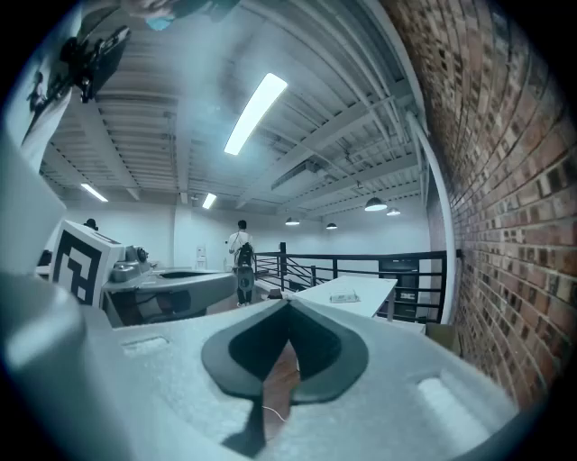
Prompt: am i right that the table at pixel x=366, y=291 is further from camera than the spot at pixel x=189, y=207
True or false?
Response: false

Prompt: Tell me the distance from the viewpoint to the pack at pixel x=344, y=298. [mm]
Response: around 803 mm

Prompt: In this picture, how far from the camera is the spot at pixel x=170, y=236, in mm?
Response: around 3613 mm

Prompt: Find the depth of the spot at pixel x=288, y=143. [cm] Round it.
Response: around 229 cm

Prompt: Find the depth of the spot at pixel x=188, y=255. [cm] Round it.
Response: around 380 cm

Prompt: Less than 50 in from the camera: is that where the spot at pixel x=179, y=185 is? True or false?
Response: false

